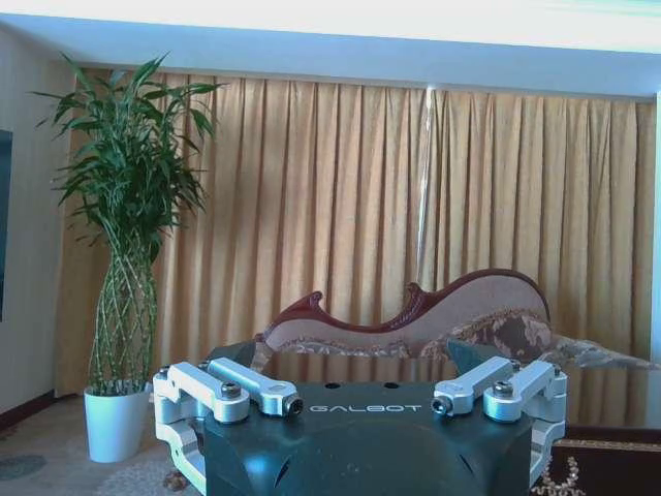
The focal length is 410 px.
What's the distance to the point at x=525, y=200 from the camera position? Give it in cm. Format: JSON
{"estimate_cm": 296}

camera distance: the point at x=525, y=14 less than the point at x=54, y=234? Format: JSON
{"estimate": true}

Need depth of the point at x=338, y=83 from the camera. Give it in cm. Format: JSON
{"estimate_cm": 292}

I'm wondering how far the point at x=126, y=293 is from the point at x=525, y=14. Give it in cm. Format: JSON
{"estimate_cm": 256}

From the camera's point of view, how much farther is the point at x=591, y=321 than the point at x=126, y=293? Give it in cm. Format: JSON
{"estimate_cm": 81}

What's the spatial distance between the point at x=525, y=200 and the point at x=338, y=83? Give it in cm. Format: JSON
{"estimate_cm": 160}

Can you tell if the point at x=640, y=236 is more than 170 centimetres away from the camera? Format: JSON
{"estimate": true}

